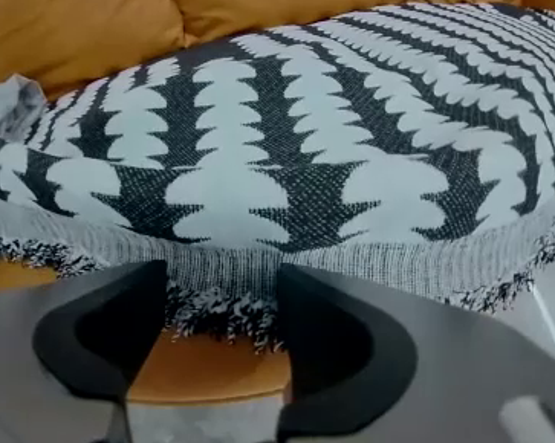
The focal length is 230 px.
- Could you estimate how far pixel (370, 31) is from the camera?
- Measured from the camera, pixel (370, 31) is 24.2 cm away.
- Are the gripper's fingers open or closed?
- The gripper's fingers are open, with a gap between them.
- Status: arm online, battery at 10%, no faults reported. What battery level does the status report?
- 10%
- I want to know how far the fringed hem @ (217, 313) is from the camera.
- Judging by eye, the fringed hem @ (217, 313) is 10.8 cm from the camera.
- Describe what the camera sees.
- A black and white patterned throw with a fringed edge is draped over orange-brown cushioned furniture. Two dark gripper fingers reach in from the bottom of the view, close to the fringe. A bit of pale grey material shows at the left edge.
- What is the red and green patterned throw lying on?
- The throw is black and white, and it's on an orange-brown couch.
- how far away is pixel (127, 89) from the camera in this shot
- The z-distance from the camera to pixel (127, 89) is 21.8 cm.
